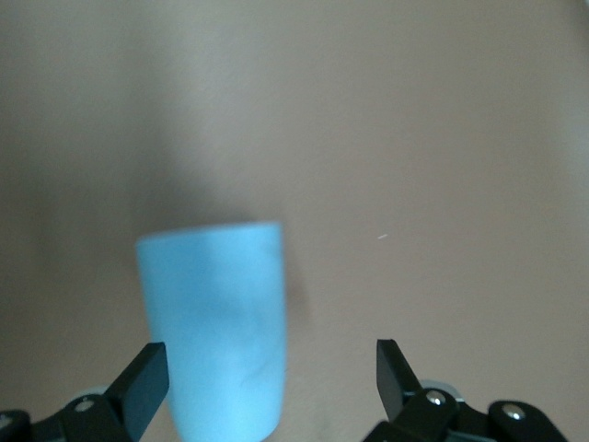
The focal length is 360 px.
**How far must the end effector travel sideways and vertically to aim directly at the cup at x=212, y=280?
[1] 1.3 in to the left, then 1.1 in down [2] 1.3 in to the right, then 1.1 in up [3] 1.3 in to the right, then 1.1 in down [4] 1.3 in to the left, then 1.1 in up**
[4]

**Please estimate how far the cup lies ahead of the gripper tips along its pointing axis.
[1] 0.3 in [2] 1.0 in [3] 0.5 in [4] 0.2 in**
[2]

